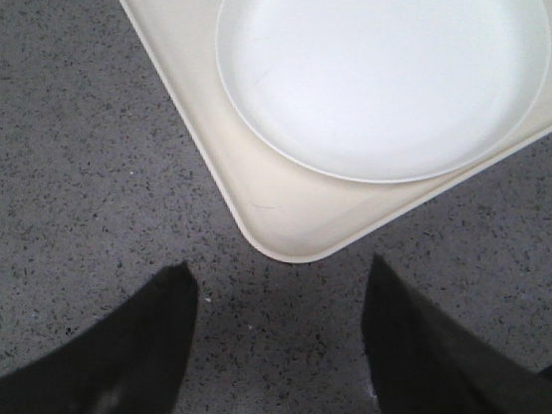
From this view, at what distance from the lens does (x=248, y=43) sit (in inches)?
11.76

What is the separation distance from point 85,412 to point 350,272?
19.5 cm

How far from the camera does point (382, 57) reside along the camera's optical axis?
0.950 ft

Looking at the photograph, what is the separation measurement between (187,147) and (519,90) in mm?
190

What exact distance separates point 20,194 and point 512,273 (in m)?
0.271

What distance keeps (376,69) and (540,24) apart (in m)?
0.093

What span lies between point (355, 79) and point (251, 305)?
0.143 m

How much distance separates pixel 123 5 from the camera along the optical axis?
1.006 ft

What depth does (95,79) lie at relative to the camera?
30.5cm

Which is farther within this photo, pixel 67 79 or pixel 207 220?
pixel 67 79

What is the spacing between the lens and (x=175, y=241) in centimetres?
26.7

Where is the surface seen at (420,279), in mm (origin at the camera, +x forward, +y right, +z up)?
(250, 74, -37)

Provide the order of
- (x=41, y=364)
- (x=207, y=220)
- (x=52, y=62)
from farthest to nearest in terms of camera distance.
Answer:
(x=52, y=62) > (x=207, y=220) > (x=41, y=364)

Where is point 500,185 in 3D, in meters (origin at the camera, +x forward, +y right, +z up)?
(0.261, 0.120, 0.012)

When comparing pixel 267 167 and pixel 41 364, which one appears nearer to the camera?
pixel 41 364

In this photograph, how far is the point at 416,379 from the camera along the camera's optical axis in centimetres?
9.1

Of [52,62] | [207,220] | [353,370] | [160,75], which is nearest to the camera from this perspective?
[353,370]

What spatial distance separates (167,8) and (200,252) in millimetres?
165

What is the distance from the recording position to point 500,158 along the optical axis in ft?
0.867

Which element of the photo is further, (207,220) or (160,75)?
(160,75)

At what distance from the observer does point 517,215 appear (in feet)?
0.838

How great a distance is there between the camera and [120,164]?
11.22 inches

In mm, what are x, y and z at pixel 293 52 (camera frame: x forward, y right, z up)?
(296, 11, 94)
